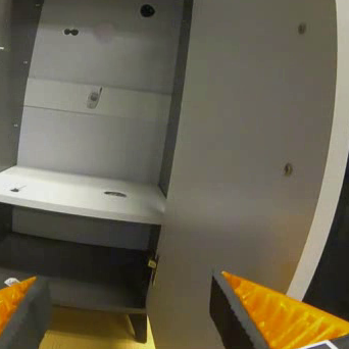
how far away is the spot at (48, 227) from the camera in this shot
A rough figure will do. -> 75 cm
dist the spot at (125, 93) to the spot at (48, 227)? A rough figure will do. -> 41 cm
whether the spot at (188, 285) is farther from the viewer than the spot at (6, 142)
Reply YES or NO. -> NO
